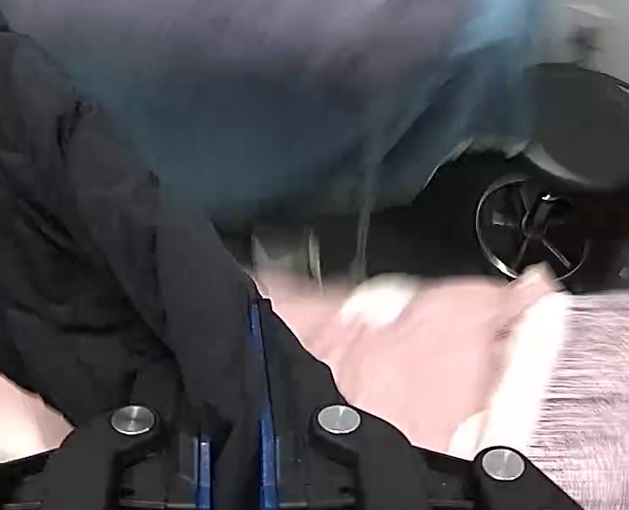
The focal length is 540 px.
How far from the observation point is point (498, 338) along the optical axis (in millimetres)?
399

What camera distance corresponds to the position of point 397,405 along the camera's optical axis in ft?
1.278

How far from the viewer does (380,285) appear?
45.1 centimetres

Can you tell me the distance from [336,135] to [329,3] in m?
0.199

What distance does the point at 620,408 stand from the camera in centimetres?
35.4

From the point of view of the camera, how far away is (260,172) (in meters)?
0.853

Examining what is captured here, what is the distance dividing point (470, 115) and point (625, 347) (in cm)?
49.9

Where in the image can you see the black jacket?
[22,171]

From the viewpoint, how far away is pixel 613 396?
36.0 cm

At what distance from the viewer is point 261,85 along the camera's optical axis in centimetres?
68.8

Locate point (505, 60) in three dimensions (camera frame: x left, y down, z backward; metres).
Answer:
(-0.280, -0.264, -0.695)

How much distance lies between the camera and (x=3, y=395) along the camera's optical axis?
0.400 metres

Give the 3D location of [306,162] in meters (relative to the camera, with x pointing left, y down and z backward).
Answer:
(0.011, -0.139, -0.797)

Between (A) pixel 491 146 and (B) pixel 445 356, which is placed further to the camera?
(A) pixel 491 146

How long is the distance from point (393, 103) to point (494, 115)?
0.212 metres

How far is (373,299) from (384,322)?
2.3 centimetres

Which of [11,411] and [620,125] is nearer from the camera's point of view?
[11,411]
